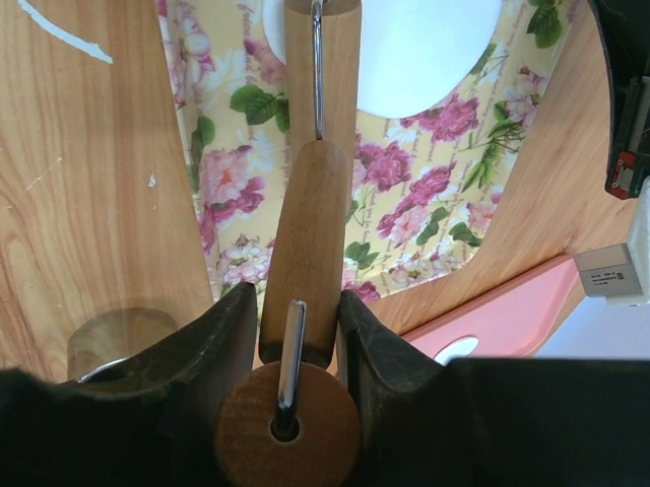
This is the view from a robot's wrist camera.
Can you tell how far the point at [125, 96] is from the camera (inches)? Just the number.
Answer:
6.9
Let me know the depth of the point at [620, 349]. Use inches. Just the number.
Answer:
23.6
What's the distance to the point at [431, 289] from the camera position (inches)? Just the number.
Answer:
15.9
Checking: how far is the point at [336, 253] from my camera right now (inches)? Just the number.
Answer:
5.6
